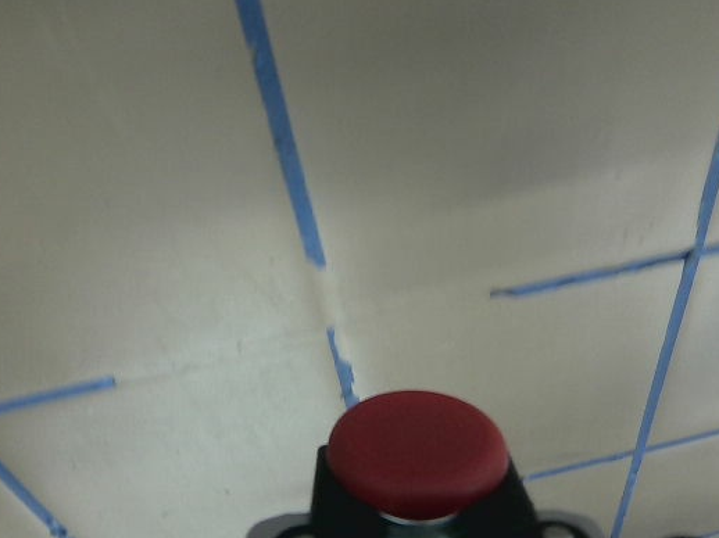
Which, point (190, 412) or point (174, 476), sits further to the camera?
point (174, 476)

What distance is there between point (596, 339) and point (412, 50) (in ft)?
0.957

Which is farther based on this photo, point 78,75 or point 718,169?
point 718,169

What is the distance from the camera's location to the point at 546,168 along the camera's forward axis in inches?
14.65

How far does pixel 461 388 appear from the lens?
0.515 m

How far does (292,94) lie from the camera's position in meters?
0.313

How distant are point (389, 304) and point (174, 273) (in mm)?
140

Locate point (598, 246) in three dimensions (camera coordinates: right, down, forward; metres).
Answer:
(0.158, -0.015, 0.425)

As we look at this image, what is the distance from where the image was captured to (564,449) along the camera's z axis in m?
0.610

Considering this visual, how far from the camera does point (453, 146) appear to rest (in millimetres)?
350

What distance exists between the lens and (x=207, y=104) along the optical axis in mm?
309

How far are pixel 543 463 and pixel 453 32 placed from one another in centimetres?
45.8

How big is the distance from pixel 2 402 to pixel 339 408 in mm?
235

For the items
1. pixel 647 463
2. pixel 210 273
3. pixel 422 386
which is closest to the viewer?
pixel 210 273

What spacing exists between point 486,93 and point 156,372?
0.280m

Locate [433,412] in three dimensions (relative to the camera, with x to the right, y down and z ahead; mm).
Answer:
(17, 33, 147)

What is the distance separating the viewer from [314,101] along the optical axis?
0.318m

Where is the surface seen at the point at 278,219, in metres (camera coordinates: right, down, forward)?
(-0.046, -0.028, 0.365)

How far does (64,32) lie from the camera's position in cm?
27.5

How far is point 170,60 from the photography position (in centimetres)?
29.2

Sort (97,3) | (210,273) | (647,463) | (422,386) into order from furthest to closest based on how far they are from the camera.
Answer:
(647,463)
(422,386)
(210,273)
(97,3)

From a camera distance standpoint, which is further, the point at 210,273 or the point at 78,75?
the point at 210,273

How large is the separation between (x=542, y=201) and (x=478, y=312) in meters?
0.099
